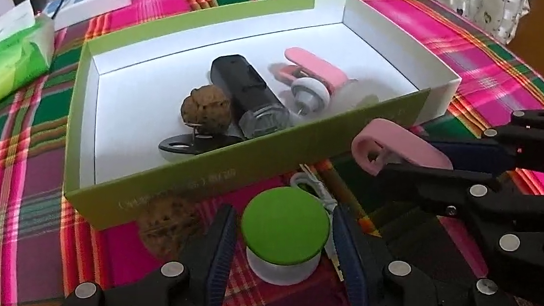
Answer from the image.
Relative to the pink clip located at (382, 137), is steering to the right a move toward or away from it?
toward

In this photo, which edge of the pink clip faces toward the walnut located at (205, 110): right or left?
left

